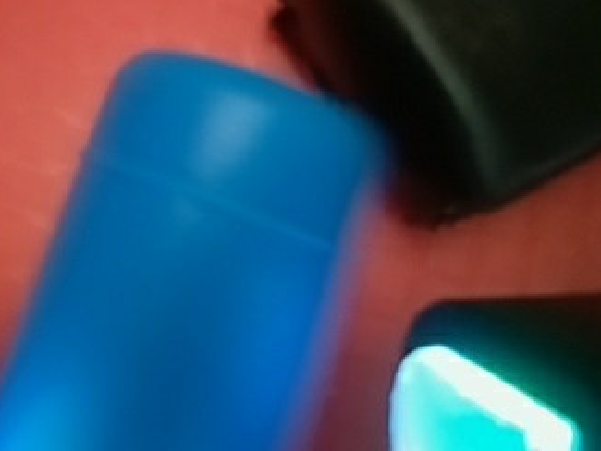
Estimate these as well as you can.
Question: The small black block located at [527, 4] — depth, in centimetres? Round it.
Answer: 9 centimetres.

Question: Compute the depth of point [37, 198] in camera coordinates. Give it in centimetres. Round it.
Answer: 9 centimetres.

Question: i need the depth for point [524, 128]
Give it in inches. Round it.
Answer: 3 inches.

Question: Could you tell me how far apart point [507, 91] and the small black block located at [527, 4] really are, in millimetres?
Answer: 13 millimetres.

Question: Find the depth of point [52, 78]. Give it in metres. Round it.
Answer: 0.09 metres.

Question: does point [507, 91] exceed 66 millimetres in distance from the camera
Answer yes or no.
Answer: Yes.

